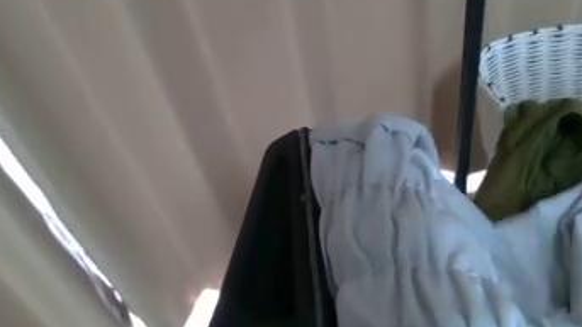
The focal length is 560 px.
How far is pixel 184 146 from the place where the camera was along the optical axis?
785 millimetres

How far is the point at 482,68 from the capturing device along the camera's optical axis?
0.82 metres

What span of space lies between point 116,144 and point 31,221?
151 millimetres

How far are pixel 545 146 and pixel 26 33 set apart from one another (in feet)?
1.95

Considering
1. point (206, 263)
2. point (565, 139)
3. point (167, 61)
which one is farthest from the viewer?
point (206, 263)

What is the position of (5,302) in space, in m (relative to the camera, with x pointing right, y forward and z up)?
(-0.450, 0.854, -0.219)

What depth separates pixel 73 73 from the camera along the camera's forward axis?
67.5 cm

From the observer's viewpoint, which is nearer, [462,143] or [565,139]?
[565,139]

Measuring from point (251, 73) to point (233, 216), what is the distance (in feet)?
0.85

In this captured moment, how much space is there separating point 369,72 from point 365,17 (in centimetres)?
9.9

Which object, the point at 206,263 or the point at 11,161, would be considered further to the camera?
the point at 206,263

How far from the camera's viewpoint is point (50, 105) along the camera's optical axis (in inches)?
26.45

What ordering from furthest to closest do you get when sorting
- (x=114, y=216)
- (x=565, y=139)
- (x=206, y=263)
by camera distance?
(x=206, y=263) → (x=114, y=216) → (x=565, y=139)

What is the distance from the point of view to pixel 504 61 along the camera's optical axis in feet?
2.79

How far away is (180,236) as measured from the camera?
3.037 feet

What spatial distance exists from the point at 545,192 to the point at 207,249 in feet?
1.84

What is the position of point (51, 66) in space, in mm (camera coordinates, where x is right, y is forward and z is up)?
(-287, 655, 116)

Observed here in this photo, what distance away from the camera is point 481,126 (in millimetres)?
806

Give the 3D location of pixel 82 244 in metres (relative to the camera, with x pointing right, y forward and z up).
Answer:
(-0.306, 0.801, -0.119)

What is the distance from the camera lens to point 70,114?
27.45 inches

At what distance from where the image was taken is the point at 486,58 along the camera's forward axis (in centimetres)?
82.9

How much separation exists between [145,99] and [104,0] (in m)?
0.14
